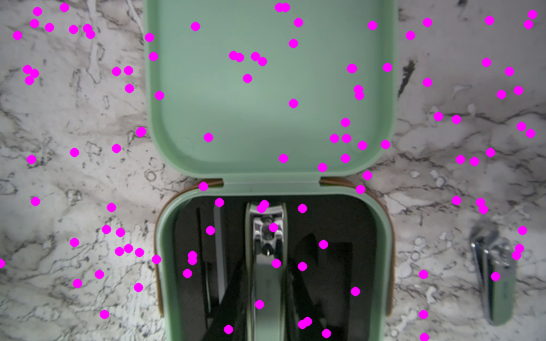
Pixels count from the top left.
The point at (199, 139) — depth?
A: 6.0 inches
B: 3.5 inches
B
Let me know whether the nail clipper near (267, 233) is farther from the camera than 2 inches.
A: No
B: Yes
B
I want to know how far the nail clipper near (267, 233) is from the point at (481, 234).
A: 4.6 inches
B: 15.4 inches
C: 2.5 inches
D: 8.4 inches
A
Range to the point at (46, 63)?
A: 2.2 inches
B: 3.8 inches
B
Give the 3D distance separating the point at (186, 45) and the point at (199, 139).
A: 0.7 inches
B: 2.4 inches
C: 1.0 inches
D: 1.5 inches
D
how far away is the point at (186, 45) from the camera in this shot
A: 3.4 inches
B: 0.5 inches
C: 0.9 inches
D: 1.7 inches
A
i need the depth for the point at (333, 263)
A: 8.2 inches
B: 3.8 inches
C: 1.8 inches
B
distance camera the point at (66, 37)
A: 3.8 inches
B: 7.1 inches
A
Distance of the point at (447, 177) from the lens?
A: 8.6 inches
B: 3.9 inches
B
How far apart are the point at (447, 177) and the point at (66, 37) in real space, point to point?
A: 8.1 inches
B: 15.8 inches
A
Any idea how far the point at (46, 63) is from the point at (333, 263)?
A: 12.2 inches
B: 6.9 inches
B
